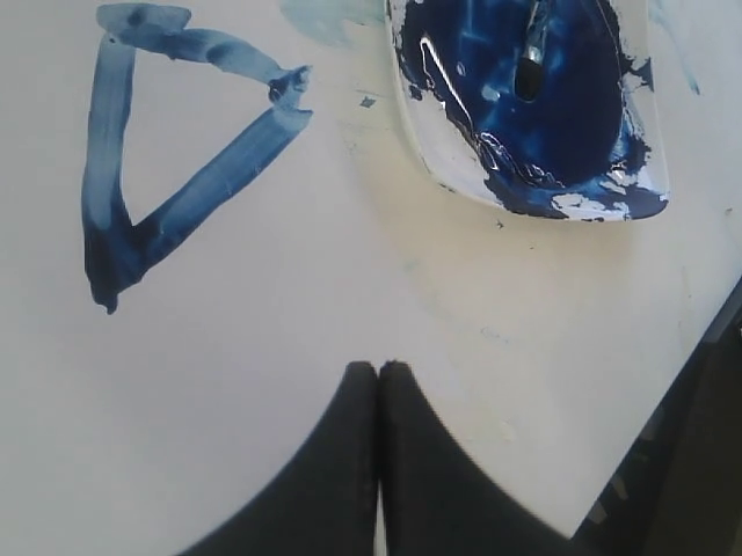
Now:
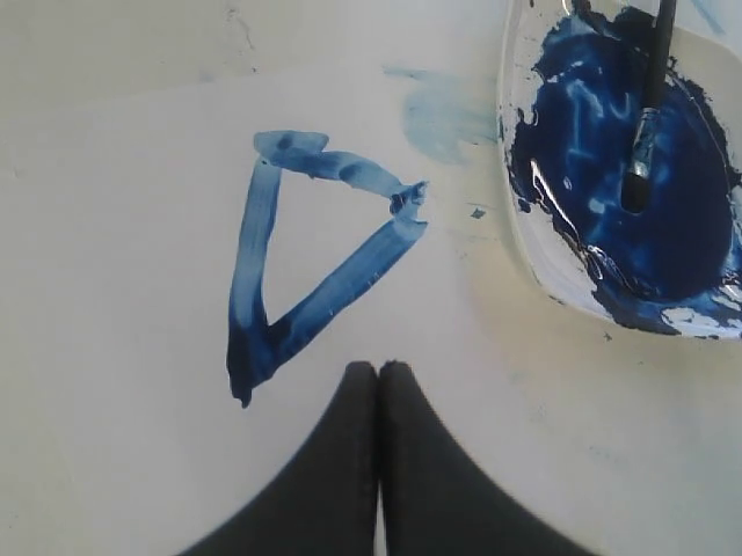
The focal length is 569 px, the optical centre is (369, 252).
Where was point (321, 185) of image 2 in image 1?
[185, 68]
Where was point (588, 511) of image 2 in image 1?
[480, 389]
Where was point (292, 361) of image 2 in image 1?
[164, 263]
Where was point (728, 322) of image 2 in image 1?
[614, 205]
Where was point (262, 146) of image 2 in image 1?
[109, 21]
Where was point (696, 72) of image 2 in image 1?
out of view
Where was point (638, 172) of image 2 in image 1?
[531, 57]
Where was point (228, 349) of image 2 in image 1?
[86, 253]
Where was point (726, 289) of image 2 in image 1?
[614, 174]
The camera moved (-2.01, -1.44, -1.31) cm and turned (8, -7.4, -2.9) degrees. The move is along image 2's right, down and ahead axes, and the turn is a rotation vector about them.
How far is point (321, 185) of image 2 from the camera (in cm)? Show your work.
Same point in image 1: (185, 68)
Lens distortion: small
Corrected for the turn = (185, 68) rotated by (-8, 7.4, 2.9) degrees = (275, 150)
Shift in x = 275 - 321 = -46 px
Pixels from centre = 275 - 369 = -94 px
Depth = (focal length * move right - pixels from centre * move ahead) / shift = (569 * (-2.01) - (-94) * (-1.31)) / (-46) = (-1143.69 - 123.14) / (-46) = -1266.83 / (-46) = 27.5 cm
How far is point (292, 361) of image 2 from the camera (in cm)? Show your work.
Same point in image 1: (164, 263)
Lens distortion: small
Corrected for the turn = (164, 263) rotated by (-8, 7.4, 2.9) degrees = (240, 333)
Shift in x = 240 - 292 = -52 px
Pixels from centre = 240 - 369 = -129 px
Depth = (focal length * move right - pixels from centre * move ahead) / shift = (569 * (-2.01) - (-129) * (-1.31)) / (-52) = (-1143.69 - 168.99) / (-52) = -1312.68 / (-52) = 25.2 cm
